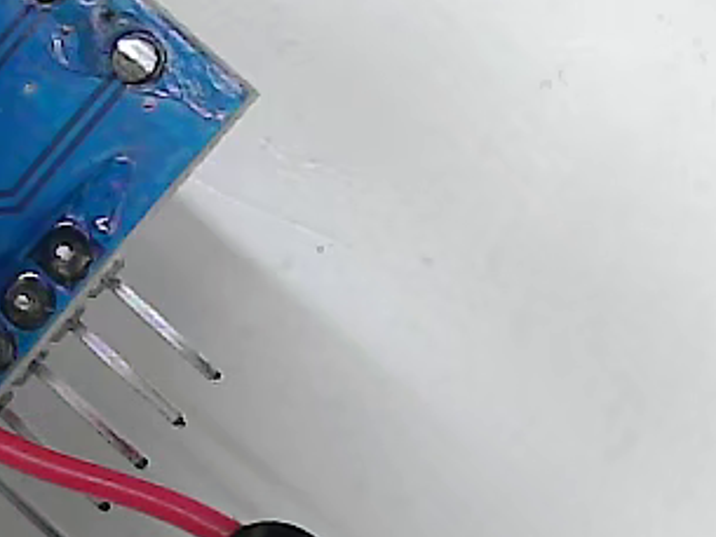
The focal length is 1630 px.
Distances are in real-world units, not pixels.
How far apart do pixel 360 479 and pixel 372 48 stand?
4.2 cm

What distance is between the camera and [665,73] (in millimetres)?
157

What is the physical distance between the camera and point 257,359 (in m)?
0.155

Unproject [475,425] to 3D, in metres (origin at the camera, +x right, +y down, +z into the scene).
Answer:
(0.011, 0.015, 0.156)

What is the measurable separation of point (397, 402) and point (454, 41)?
35mm

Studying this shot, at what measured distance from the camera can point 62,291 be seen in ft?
0.341

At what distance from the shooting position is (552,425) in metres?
0.156

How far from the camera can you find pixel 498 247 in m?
0.156

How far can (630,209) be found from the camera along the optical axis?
156mm

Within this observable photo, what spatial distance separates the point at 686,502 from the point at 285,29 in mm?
61

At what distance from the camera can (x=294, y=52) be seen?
15.6cm

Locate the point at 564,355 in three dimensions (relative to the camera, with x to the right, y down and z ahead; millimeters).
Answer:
(20, 8, 156)

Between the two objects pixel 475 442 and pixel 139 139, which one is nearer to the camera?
pixel 139 139

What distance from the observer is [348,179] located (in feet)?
0.511

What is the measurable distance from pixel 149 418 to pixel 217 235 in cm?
1.9

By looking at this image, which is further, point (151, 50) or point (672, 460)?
point (672, 460)
